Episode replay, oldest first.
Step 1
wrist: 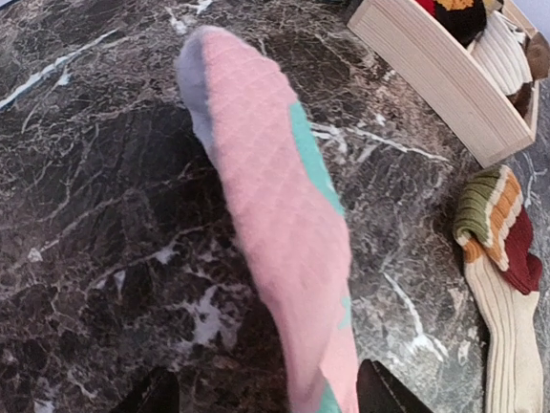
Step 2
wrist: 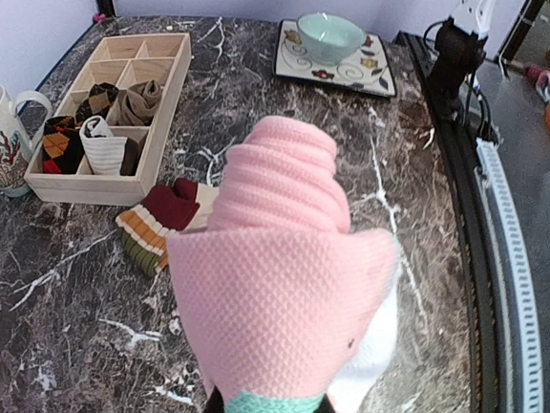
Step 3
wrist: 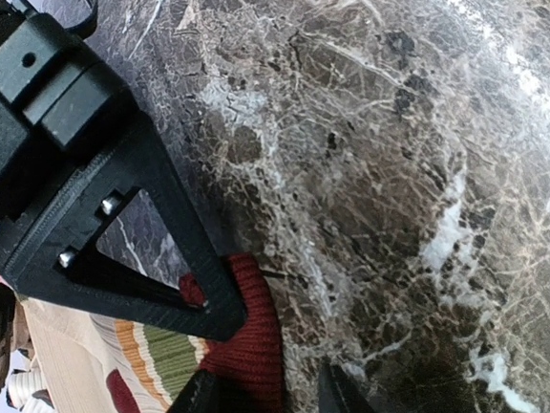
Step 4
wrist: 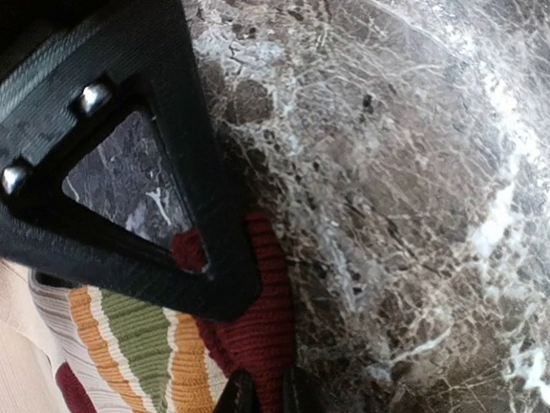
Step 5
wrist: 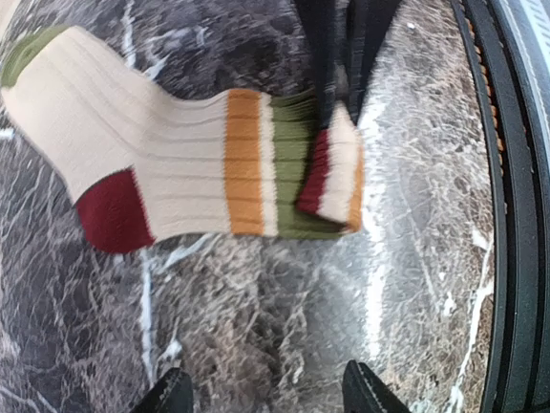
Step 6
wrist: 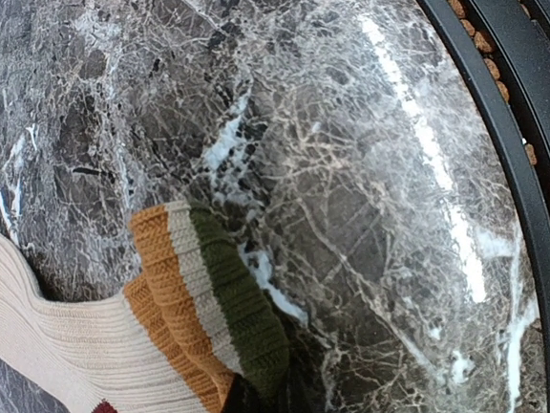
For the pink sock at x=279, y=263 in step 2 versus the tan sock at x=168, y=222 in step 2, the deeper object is the tan sock.
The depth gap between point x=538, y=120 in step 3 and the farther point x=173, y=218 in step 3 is 28 mm.
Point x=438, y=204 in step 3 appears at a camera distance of 82 mm.
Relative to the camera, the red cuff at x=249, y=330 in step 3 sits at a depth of 112 mm.
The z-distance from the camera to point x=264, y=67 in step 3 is 118 mm.
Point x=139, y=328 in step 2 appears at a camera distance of 296 mm.
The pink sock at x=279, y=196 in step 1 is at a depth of 93 mm.
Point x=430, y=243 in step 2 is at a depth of 378 mm.
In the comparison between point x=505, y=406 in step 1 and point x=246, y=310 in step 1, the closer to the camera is point x=246, y=310 in step 1.
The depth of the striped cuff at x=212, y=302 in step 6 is 81 mm.
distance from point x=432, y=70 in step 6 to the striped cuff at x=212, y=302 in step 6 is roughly 95 mm
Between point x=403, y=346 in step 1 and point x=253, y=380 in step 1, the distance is 85 mm.
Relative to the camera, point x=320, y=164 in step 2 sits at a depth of 80 mm.
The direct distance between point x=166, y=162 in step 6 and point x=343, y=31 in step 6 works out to 76 mm.
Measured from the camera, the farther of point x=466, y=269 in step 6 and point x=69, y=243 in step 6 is point x=69, y=243 in step 6.
